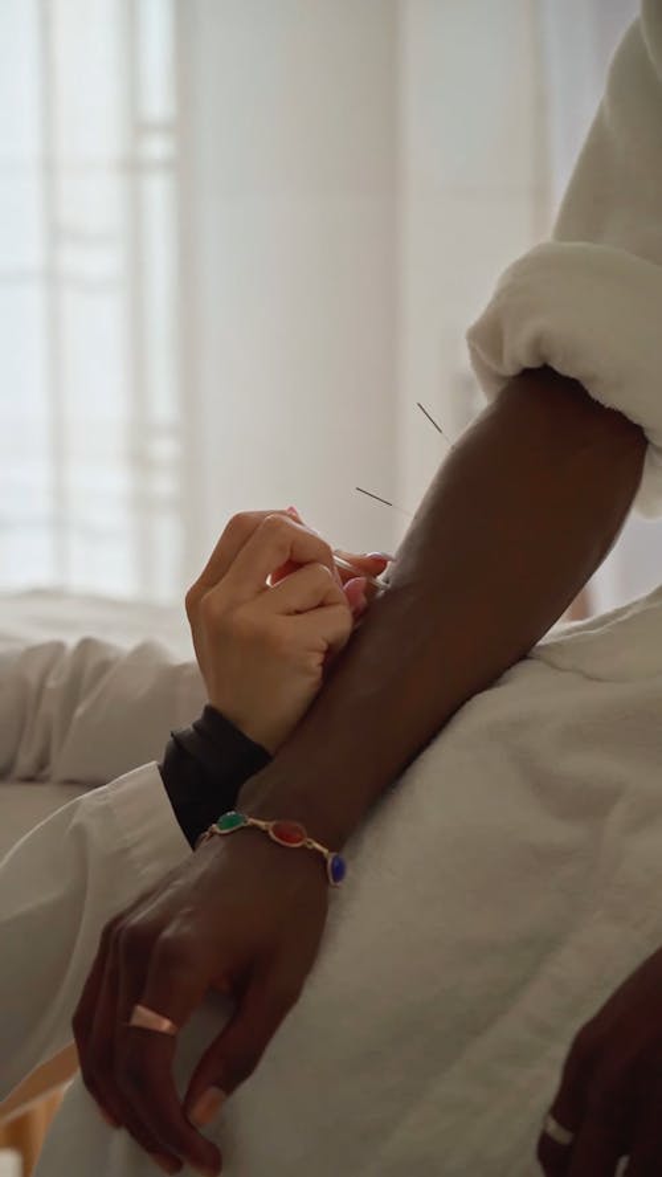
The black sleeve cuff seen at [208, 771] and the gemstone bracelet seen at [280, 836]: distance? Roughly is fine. Close to 9 cm.
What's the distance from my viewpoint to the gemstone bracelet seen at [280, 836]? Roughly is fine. 94 cm or so.
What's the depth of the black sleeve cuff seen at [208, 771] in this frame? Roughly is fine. The depth is 102 cm.
